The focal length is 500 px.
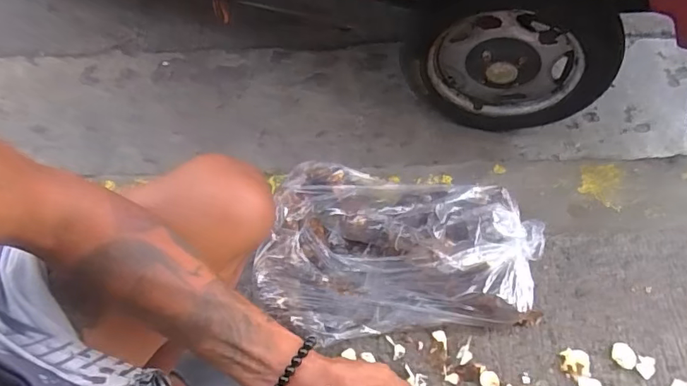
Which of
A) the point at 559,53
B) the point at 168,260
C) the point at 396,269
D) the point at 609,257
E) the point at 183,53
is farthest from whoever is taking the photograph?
the point at 183,53

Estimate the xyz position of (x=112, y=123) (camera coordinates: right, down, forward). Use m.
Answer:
(-0.591, -0.179, 1.276)

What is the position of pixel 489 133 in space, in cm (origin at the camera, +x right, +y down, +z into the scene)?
(35.8, -14.7, 122.6)

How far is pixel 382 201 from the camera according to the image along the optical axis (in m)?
0.810

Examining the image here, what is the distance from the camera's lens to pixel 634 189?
2.929 ft

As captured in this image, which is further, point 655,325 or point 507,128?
point 507,128

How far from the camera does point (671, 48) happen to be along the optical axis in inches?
51.72

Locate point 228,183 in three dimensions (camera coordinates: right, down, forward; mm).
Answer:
(-100, -9, 436)

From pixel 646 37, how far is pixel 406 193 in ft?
3.165

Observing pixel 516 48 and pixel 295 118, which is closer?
pixel 516 48

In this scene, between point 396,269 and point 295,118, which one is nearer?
point 396,269

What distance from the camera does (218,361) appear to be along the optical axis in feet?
1.213

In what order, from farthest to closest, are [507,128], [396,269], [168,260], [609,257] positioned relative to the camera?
[507,128], [609,257], [396,269], [168,260]

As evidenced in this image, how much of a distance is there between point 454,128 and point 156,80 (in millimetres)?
775

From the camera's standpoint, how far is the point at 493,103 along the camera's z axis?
3.821 feet

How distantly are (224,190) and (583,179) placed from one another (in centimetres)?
70.9

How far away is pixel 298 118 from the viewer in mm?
1272

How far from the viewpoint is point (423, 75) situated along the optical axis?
1.175m

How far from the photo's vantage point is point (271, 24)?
1.444 meters

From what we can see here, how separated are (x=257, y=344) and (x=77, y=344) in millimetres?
161

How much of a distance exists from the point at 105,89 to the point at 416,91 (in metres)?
0.788

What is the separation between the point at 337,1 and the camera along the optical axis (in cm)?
133.3

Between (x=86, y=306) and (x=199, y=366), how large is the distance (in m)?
0.324
